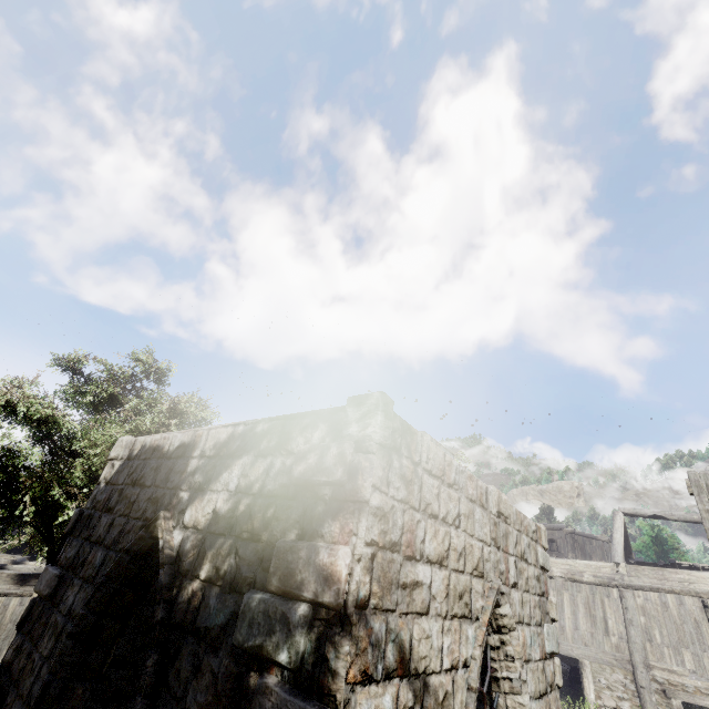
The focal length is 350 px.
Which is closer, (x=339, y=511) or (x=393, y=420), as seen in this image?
(x=339, y=511)

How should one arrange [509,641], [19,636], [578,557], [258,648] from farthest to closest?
[578,557] → [19,636] → [509,641] → [258,648]

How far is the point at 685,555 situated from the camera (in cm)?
2606

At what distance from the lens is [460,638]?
3.60 metres

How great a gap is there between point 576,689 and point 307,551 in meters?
20.8

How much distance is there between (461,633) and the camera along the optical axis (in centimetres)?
364

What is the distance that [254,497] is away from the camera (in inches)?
144

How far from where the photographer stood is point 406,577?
10.1ft

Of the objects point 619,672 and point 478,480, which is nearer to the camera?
point 478,480

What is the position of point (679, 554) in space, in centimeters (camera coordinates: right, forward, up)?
(2398, 2614, -1474)

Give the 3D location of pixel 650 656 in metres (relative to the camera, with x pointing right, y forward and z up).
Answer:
(10.23, 12.23, -10.42)

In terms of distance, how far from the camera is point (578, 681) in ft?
52.9

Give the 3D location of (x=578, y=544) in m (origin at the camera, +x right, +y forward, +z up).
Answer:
(18.26, 28.86, -15.47)

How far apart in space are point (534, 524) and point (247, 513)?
561 centimetres

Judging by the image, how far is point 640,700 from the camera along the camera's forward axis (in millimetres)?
11805

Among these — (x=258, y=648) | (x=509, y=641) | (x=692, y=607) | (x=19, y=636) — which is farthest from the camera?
(x=692, y=607)

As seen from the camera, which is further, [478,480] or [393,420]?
[478,480]

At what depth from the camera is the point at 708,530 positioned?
184 inches

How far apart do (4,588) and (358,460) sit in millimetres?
19579

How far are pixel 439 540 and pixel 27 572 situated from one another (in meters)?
19.8

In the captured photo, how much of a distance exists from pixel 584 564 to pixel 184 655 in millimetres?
17000

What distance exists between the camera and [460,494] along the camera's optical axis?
430 centimetres

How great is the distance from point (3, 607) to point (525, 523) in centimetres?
1978
